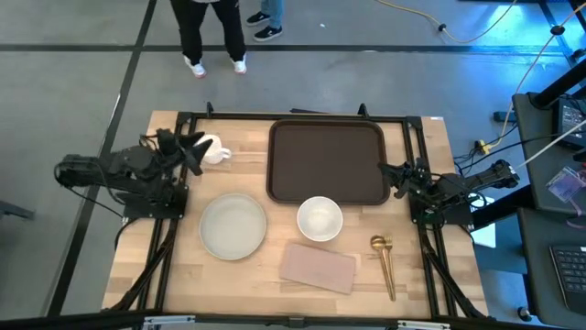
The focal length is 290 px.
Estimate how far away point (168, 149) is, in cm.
73.9
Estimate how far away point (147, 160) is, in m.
0.67
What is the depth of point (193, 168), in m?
0.74
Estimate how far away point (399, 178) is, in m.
0.84
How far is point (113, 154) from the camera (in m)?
0.74
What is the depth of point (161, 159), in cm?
75.1
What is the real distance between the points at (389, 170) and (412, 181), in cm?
7.2
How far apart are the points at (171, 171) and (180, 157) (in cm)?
4.9
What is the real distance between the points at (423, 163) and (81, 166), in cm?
92.5
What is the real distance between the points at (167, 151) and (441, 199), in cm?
75.0
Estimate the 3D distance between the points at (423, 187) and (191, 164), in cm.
64.6
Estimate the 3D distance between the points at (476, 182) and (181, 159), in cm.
86.0
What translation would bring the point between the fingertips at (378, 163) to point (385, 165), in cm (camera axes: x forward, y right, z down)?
-1.3, 1.6, 0.6
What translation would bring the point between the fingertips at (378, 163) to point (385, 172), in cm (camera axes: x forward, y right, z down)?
-1.6, 1.7, 2.8
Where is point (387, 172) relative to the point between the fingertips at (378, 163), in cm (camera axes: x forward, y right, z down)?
-1.9, 2.2, 2.7
